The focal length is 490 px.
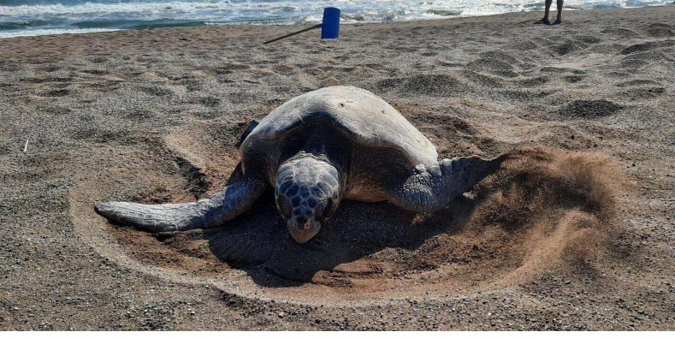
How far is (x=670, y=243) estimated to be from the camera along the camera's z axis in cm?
237

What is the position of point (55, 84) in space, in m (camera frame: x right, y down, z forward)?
(-3.29, -0.99, 5.80)

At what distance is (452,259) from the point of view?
8.56 ft

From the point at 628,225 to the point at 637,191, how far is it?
1.60 feet

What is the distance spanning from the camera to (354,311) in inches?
82.4

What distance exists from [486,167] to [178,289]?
6.64 feet

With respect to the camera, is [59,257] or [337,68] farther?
[337,68]

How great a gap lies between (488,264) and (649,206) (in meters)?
1.02

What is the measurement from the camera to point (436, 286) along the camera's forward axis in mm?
2345

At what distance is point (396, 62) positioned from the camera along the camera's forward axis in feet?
22.7

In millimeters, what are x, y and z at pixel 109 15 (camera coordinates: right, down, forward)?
(-7031, -4738, 15283)

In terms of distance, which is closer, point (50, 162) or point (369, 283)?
point (369, 283)

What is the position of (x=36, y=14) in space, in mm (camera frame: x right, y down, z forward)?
(-9262, -4769, 15277)

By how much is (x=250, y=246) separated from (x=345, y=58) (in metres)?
4.93

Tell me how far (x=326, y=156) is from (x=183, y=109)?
2.49 metres

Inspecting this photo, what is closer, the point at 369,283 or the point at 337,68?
the point at 369,283

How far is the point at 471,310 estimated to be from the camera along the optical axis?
2.06m

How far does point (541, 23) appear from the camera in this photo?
10216 mm

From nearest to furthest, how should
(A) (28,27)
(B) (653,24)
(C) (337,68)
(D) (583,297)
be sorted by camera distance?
(D) (583,297) → (C) (337,68) → (B) (653,24) → (A) (28,27)

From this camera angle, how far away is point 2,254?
2.54m

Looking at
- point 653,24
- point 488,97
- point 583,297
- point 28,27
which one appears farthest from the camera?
point 28,27

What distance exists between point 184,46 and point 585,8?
1207 cm

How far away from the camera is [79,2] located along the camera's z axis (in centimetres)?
1870
